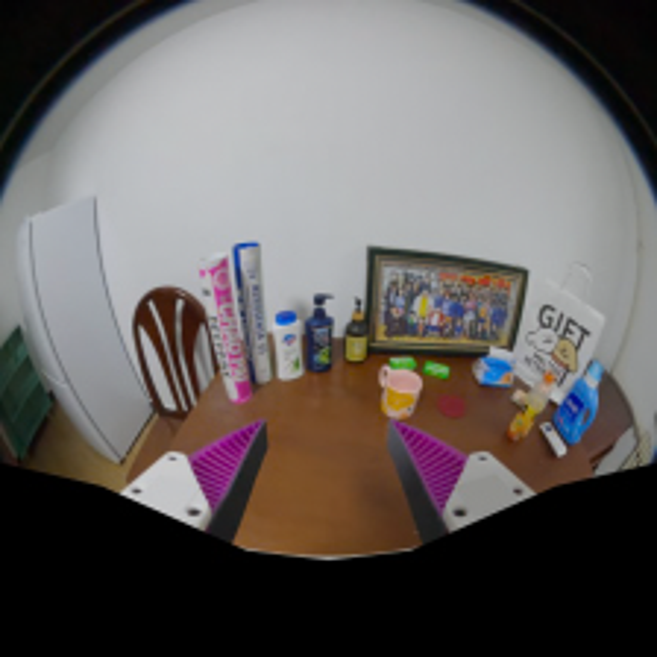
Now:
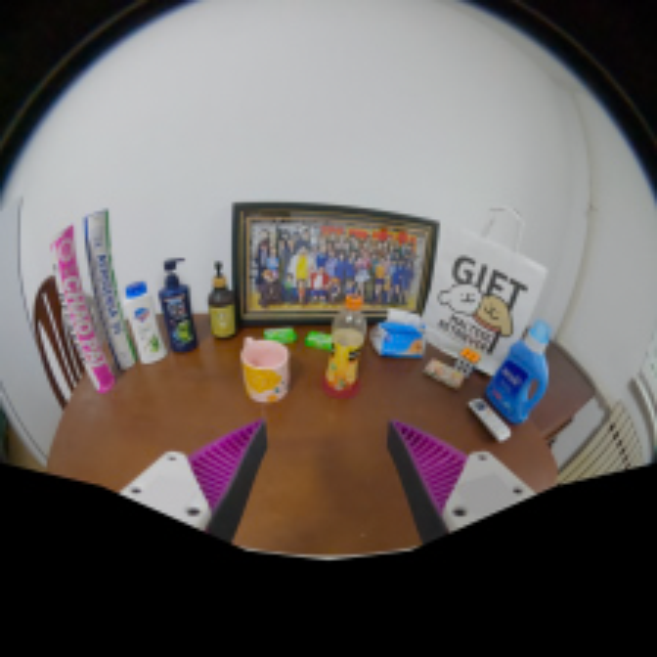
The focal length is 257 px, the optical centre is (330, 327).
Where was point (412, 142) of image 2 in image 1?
[507, 196]
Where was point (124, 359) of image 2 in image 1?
[262, 375]
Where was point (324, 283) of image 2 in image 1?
[439, 320]
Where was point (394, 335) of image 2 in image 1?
[491, 368]
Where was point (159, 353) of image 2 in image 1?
[298, 372]
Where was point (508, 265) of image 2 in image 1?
[578, 313]
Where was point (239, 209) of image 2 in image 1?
[374, 254]
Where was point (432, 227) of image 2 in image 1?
[523, 274]
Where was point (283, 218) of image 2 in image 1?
[409, 263]
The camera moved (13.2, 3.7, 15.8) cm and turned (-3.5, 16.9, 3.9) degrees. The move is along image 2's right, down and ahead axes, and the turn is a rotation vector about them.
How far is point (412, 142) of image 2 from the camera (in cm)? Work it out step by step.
Match in image 1: (507, 196)
Lens distortion: too large to triangulate
Depth by eye ≈ 62.3 cm
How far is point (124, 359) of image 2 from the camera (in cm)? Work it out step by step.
Match in image 1: (262, 375)
Lens distortion: too large to triangulate
Depth by eye ≈ 48.9 cm
